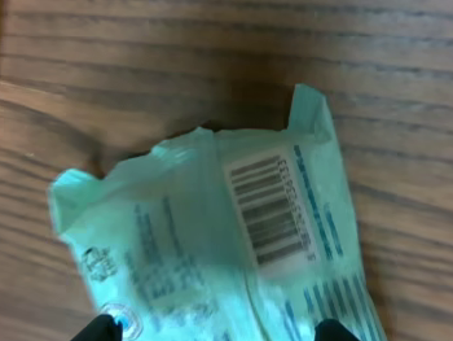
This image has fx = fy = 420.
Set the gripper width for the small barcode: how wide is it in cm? Around 1.6 centimeters.
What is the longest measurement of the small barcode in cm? Around 2.7 centimeters.
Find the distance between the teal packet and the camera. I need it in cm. Around 10.9 centimeters.
